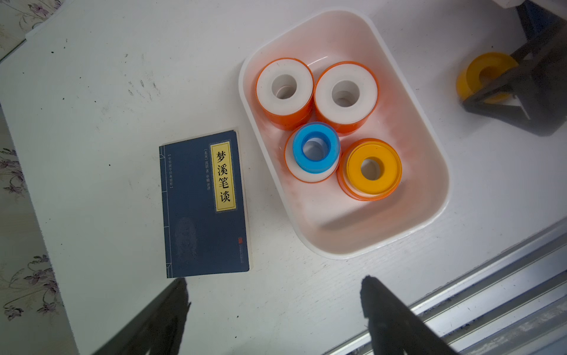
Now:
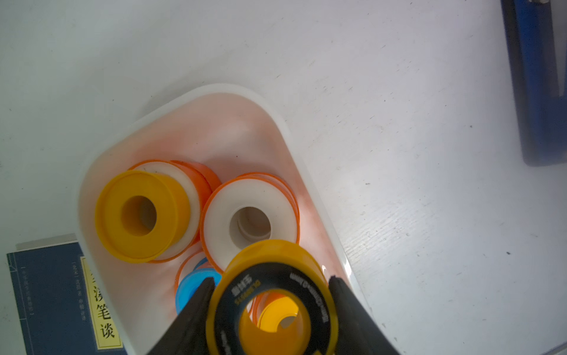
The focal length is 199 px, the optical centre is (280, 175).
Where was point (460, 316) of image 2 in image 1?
[497, 182]
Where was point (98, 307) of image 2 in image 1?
[220, 180]
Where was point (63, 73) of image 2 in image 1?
[207, 34]
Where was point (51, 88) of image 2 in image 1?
[199, 43]
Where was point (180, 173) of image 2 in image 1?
[301, 65]
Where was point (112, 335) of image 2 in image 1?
[228, 199]
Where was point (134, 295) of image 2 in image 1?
[266, 141]
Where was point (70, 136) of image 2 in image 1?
[208, 71]
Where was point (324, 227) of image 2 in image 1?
[399, 77]
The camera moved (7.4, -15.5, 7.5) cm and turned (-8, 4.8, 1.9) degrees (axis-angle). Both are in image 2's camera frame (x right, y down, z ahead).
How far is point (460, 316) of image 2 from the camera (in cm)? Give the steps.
Same point in image 1: (497, 182)
Lens distortion: small, but non-square pixels can throw off triangulation
Depth by eye ~ 18.1 cm
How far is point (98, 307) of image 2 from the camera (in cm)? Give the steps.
Same point in image 1: (220, 180)
Lens distortion: small, but non-square pixels can throw off triangulation
Depth by eye ~ 20.0 cm
